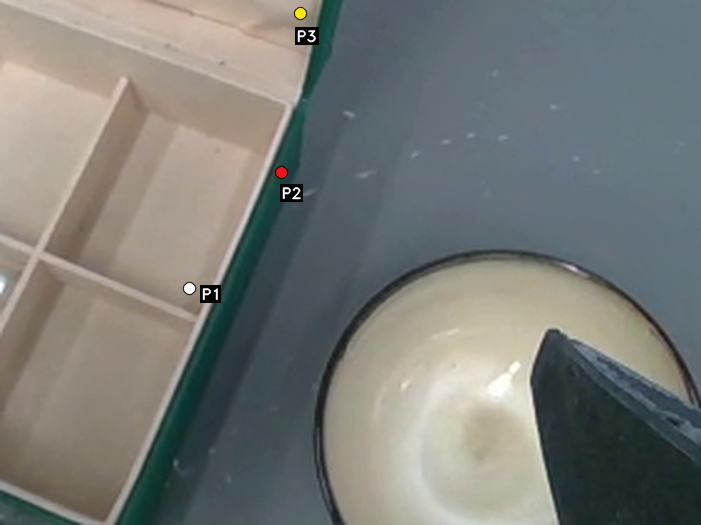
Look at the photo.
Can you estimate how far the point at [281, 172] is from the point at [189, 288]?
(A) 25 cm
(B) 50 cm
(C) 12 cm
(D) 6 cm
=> (D)
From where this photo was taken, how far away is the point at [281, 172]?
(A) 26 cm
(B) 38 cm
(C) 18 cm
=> (B)
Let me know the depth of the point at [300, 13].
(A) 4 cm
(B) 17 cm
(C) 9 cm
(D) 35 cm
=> (D)
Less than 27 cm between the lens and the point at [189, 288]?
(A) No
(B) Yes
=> (A)
